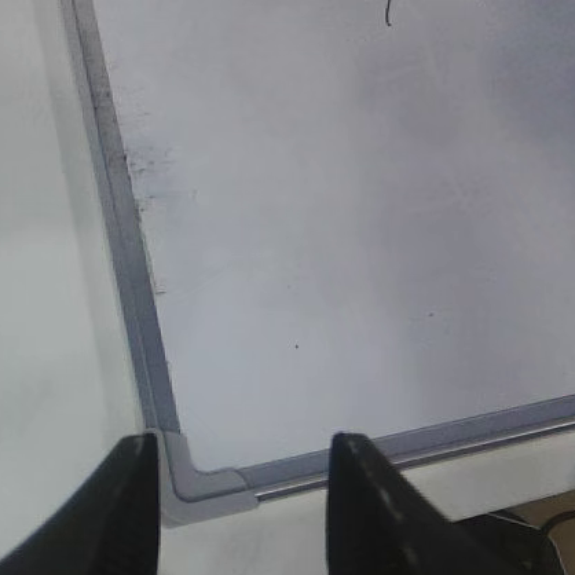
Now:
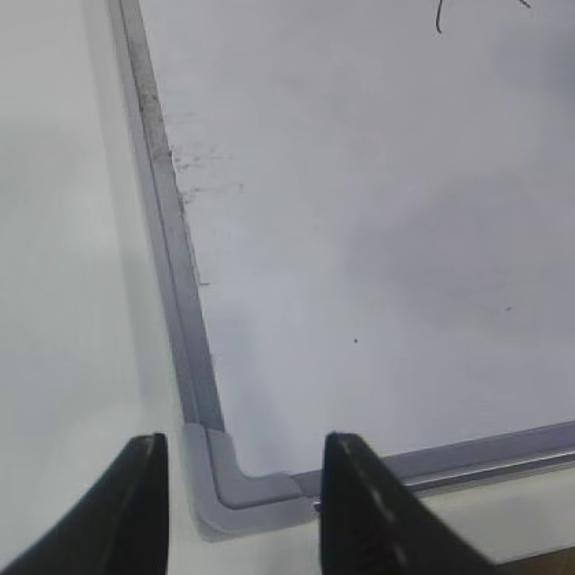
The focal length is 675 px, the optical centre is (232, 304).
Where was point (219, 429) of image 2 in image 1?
[175, 431]
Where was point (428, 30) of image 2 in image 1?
[377, 24]
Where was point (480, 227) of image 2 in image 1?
[413, 236]
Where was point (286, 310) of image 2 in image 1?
[236, 318]
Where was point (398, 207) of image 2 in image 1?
[340, 215]
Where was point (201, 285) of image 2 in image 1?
[157, 294]
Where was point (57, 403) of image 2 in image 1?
[27, 409]
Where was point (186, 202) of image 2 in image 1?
[141, 210]
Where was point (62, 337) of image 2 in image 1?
[28, 345]
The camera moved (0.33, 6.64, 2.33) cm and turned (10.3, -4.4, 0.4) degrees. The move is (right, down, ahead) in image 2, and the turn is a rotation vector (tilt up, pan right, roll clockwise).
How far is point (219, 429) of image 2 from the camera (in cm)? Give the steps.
In image 1: (175, 431)
Lens distortion: small
Without the rotation = (175, 431) rotated by (-10.3, 4.4, -0.4) degrees = (227, 562)
Shift in y = 562 - 429 = 133 px
Pixels from centre = 562 - 304 = 258 px
Depth = (focal length * move down - pixels from centre * move ahead) / shift = (675 * 6.64 - 258 * 2.33) / 133 = (4482 - 601.14) / 133 = 3880.86 / 133 = 29.2 cm
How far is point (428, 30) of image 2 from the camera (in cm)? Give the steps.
In image 1: (377, 24)
Lens distortion: small
Without the rotation = (377, 24) rotated by (-10.3, 4.4, -0.4) degrees = (421, 153)
Shift in y = 153 - 30 = 123 px
Pixels from centre = 153 - 304 = -151 px
Depth = (focal length * move down - pixels from centre * move ahead) / shift = (675 * 6.64 - (-151) * 2.33) / 123 = (4482 - (-351.83)) / 123 = 4833.83 / 123 = 39.3 cm
